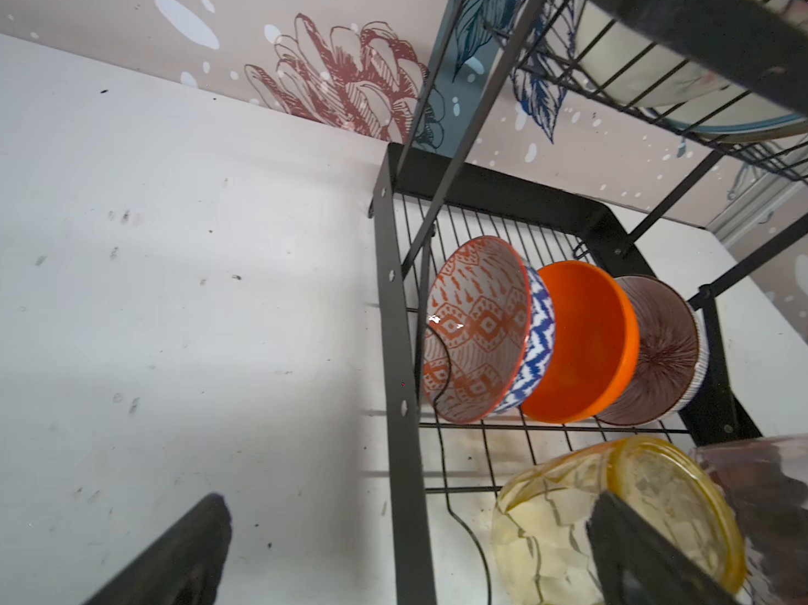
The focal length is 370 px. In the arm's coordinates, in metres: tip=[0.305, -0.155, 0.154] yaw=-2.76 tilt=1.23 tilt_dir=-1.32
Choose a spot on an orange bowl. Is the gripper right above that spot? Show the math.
Orange bowl: pixel (583, 383)
Going straight down, the gripper lands at: (309, 589)
Error right in the picture ≈ 0.157 m
Error up in the picture ≈ 0.103 m
Picture right, in the arm's axes = (cos(yaw), sin(yaw)) = (cos(-2.76), sin(-2.76)) = (-0.928, -0.372)
Picture up, in the arm's axes = (-sin(yaw), cos(yaw)) = (0.372, -0.928)
Move = error right × picture right + error up × picture up = 0.157 × (-0.928, -0.372) + 0.103 × (0.372, -0.928) = (-0.107, -0.154) m
New position = tip + move = (0.305, -0.155) + (-0.107, -0.154) = (0.198, -0.309) m
Distance to move = √((-0.107)² + (-0.154)²) = 0.188 m
Lined up (within 0.02 m)? 0.188 ≥ 0.02, so no
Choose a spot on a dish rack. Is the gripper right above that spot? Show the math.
Dish rack: pixel (440, 200)
Going straight down, the gripper lands at: (309, 589)
Error right in the picture ≈ 0.026 m
Error up in the picture ≈ 0.154 m
Picture right, in the arm's axes = (cos(yaw), sin(yaw)) = (cos(-2.76), sin(-2.76)) = (-0.928, -0.372)
Picture up, in the arm's axes = (-sin(yaw), cos(yaw)) = (0.372, -0.928)
Move = error right × picture right + error up × picture up = 0.026 × (-0.928, -0.372) + 0.154 × (0.372, -0.928) = (0.033, -0.153) m
New position = tip + move = (0.305, -0.155) + (0.033, -0.153) = (0.338, -0.308) m
Distance to move = √(0.033² + (-0.153)²) = 0.157 m
Lined up (within 0.02 m)? 0.157 ≥ 0.02, so no
